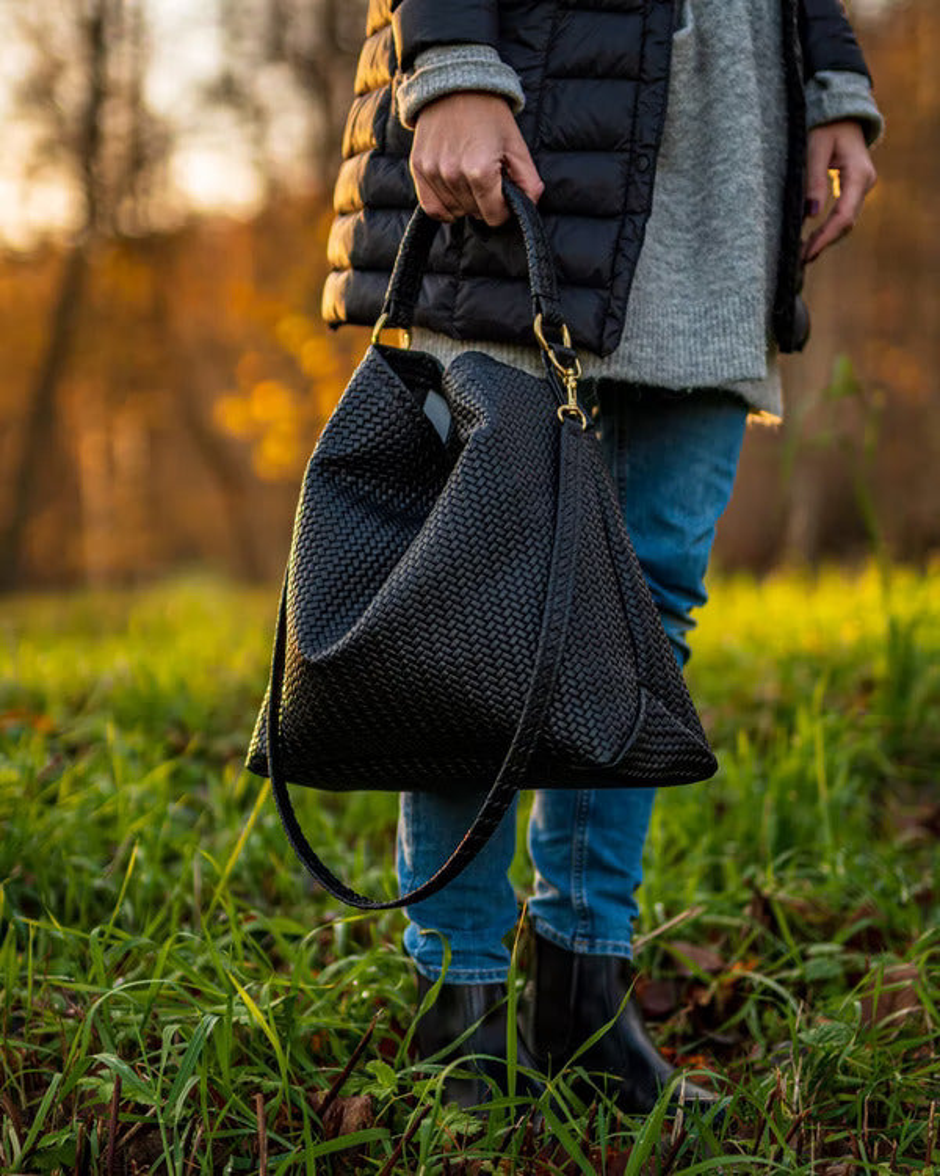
Query: What's the black leather boot located at (583,1013)'s width?
Result: 0.3 ft
Query: Tell me the actual length of the rolled sweater cuff located at (455,79).
Result: 0.3 ft
Query: How long is the black handbag located at (466,591)?
Result: 1.7 ft
